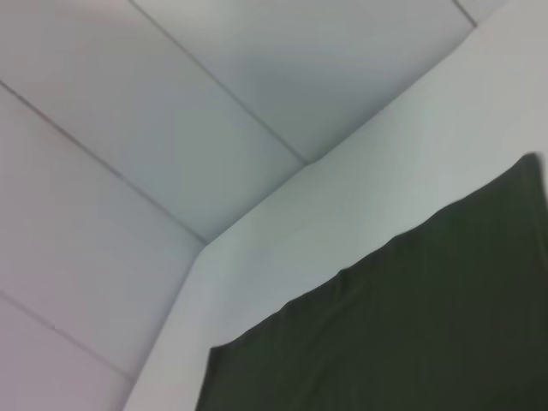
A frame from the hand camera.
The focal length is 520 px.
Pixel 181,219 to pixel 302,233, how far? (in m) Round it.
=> Approximately 0.52 meters.
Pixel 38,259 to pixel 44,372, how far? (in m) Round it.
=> Approximately 0.22 meters.
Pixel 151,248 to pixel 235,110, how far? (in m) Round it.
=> Approximately 0.40 meters.
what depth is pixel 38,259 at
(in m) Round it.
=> The camera is 1.02 meters from pixel 38,259.
